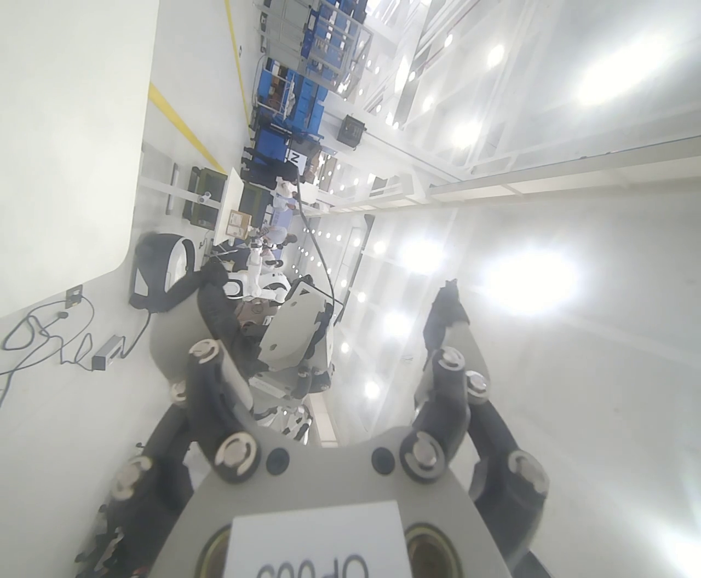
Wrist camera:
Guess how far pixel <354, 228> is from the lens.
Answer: 7.31 m
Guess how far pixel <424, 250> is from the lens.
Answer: 5.51 m
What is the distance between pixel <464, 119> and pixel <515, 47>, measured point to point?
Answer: 1.13 m
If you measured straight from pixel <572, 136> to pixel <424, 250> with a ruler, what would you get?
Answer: 2.79 m
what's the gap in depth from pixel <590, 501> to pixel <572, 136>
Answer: 0.51 m
